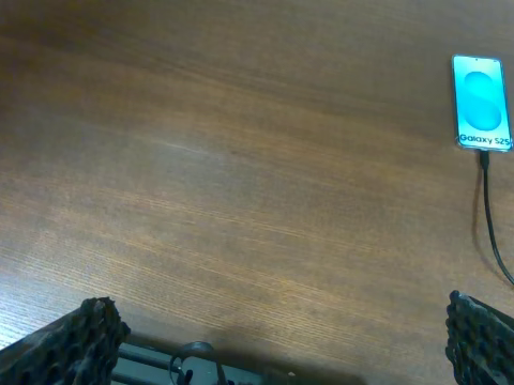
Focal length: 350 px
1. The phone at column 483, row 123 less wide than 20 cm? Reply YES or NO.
YES
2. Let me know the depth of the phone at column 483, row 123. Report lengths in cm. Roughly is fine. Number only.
46
